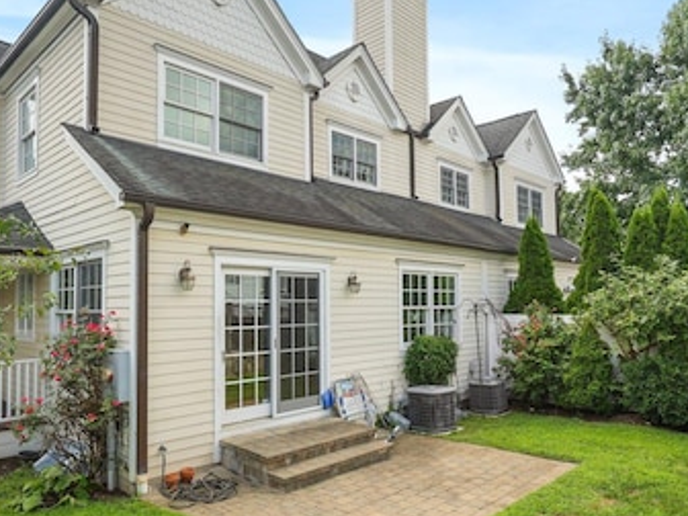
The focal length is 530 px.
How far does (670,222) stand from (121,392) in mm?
10381

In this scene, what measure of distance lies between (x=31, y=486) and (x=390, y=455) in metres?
4.40

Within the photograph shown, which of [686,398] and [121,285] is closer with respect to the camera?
[121,285]

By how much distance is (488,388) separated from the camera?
1000cm

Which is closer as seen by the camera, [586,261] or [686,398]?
[686,398]

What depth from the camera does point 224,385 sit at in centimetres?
676

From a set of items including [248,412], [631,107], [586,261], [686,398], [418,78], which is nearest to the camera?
[248,412]

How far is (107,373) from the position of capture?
591 cm

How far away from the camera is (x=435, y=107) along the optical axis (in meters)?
15.4

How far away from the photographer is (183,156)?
8.38 metres

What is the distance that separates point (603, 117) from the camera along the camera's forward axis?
23.4m

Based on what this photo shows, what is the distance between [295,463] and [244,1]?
796 cm

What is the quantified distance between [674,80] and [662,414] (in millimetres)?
18894

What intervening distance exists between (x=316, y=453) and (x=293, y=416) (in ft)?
3.28

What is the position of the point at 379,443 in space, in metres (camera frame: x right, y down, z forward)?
(0.48, 2.57, 7.17)

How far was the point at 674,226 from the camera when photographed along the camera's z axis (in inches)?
415

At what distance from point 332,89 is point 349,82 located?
64 cm

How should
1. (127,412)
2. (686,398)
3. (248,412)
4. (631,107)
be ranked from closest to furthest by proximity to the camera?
(127,412), (248,412), (686,398), (631,107)

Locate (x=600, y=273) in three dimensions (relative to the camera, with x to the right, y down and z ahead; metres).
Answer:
(5.06, 0.33, 10.57)

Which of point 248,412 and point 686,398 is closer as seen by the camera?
point 248,412

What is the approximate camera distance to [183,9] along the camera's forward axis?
8.80 meters

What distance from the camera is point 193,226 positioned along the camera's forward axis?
659 cm

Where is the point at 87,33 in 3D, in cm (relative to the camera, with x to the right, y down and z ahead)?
(-374, -322, 775)
